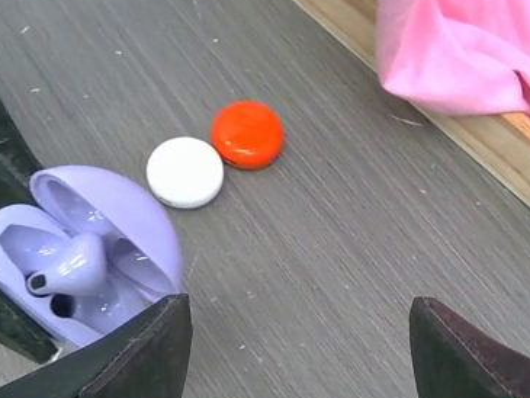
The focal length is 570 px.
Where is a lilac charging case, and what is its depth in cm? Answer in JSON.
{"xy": [80, 198], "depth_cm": 14.2}
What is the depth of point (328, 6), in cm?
44.3
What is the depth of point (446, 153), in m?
0.429
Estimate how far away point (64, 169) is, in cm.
14.0
